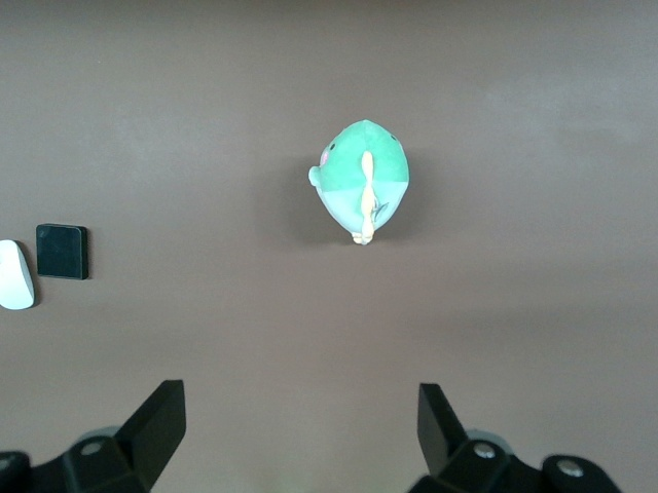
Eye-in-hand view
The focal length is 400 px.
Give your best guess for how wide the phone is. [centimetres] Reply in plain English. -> The width across the phone works out to 8 centimetres.
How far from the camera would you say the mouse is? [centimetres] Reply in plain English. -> From the lens, the mouse is about 62 centimetres away.
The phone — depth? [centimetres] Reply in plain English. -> From the viewpoint of this photo, the phone is 62 centimetres away.
